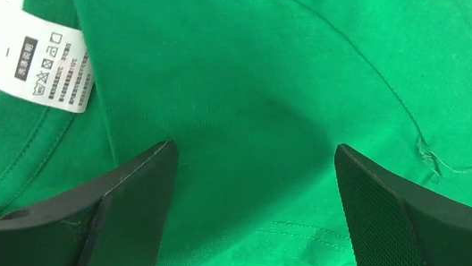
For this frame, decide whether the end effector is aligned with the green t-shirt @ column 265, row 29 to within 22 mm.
no
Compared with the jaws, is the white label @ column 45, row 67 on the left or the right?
left
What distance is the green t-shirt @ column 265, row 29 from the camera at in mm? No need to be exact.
about 136 mm
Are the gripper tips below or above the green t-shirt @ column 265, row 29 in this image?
below
